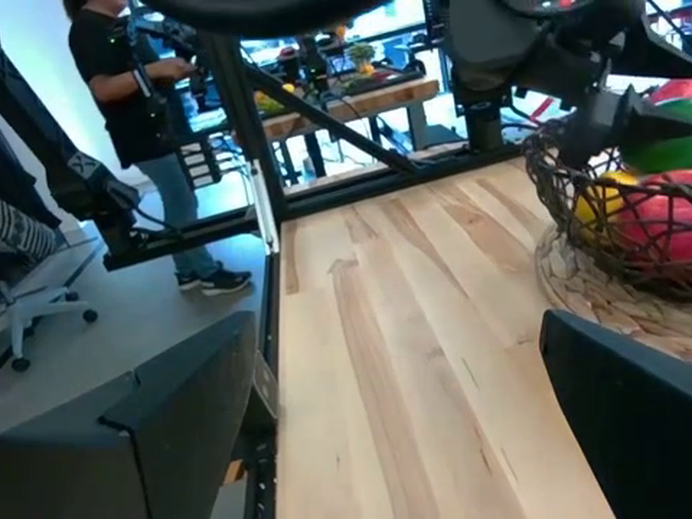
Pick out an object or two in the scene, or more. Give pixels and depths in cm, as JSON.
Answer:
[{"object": "lime", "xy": [672, 137], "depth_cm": 36.9}]

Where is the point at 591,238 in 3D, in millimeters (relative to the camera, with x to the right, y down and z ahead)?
(197, -17, 366)

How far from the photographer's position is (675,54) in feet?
1.27

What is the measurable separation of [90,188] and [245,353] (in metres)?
0.71

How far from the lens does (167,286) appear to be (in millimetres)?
2561

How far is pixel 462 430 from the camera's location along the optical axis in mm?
295

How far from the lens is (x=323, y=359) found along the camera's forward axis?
0.39m

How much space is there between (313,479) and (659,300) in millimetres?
290

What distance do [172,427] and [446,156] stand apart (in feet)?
2.50

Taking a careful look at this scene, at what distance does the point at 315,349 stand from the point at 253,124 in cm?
41.3

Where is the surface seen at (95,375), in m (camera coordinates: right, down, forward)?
(-1.005, 0.467, 1.927)

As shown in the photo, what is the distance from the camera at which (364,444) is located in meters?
0.30

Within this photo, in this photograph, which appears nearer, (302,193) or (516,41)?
(516,41)

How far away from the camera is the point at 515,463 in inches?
10.51

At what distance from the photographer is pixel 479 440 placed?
0.29 meters

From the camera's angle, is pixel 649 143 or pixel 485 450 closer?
pixel 485 450

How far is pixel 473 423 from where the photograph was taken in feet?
0.98

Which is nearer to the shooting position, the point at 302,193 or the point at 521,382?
the point at 521,382
